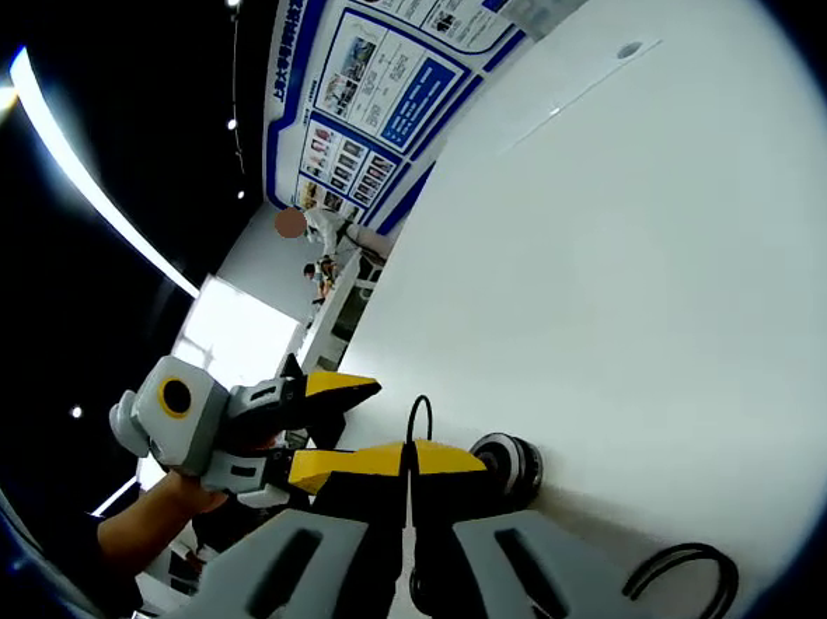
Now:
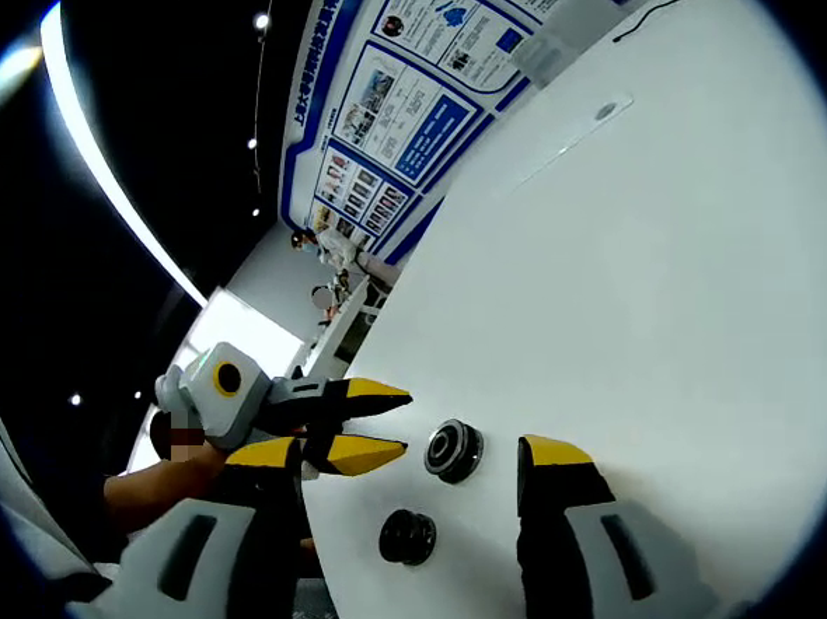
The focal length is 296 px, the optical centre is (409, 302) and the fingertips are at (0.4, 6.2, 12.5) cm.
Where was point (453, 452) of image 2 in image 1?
[510, 473]
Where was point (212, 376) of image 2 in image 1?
[157, 397]
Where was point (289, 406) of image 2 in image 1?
[249, 418]
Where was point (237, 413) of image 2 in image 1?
[193, 435]
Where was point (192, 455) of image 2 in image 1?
[165, 487]
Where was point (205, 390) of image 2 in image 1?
[153, 414]
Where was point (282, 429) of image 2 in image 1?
[244, 447]
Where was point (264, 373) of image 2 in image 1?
[218, 383]
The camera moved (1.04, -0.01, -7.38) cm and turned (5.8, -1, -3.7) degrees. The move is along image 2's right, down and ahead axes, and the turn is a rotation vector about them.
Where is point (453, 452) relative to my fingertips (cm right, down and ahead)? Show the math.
In image 1: (510, 473)
Lens distortion: too large to triangulate
Depth ≈ 16.8 cm
Right of the camera ≈ 2.8 cm
Down from the camera ≈ 9.4 cm
Offset = (right, down, depth) - fingertips = (2.8, 9.4, 16.8) - (0.4, 6.2, 12.5) = (2.4, 3.2, 4.3) cm
Between the fingers? no
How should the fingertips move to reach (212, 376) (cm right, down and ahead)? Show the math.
In image 1: (157, 397)
Lens distortion: too large to triangulate
Depth ≈ 17.7 cm
Right of the camera ≈ -14.4 cm
Down from the camera ≈ 5.4 cm
Offset = (right, down, depth) - fingertips = (-14.4, 5.4, 17.7) - (0.4, 6.2, 12.5) = (-14.8, -0.8, 5.2) cm
Between the fingers? no
